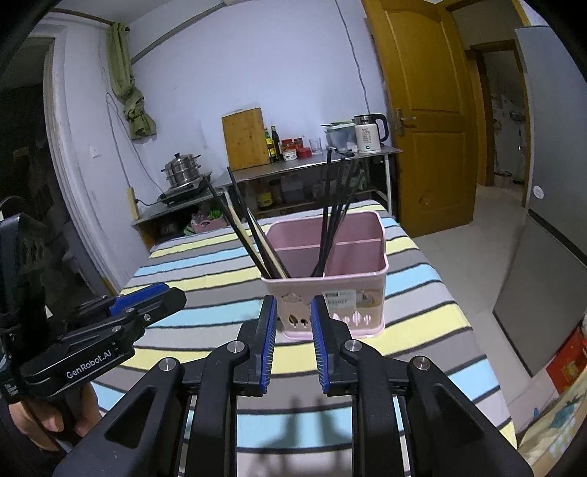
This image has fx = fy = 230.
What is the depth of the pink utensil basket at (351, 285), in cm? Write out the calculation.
Actual size ≈ 13.9 cm
Edge pixels: (263, 281), (386, 272)
Size in pixels = √((386 - 263)² + (281 - 272)²) = 123 px
Distance from the camera = focal length · actual size / size in pixels = 230 · 13.9 / 123 = 26.0 cm
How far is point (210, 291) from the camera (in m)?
0.44
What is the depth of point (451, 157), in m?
1.29
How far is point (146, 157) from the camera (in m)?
1.50
